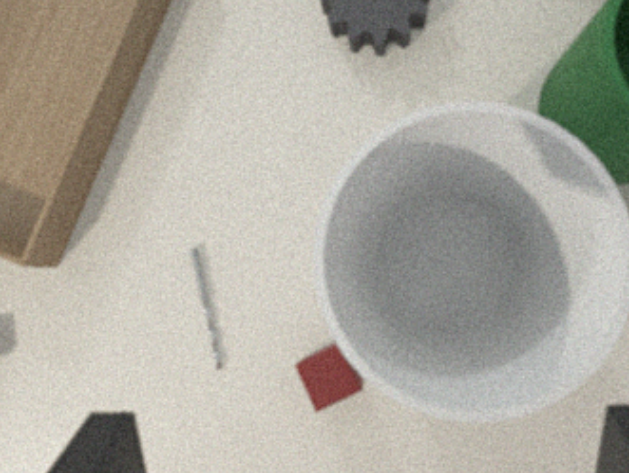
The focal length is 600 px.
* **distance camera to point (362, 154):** 174 millimetres
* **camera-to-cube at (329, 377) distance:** 242 millimetres
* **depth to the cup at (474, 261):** 254 millimetres
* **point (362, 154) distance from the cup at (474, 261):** 103 millimetres
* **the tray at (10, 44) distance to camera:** 287 millimetres
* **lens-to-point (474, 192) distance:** 243 millimetres
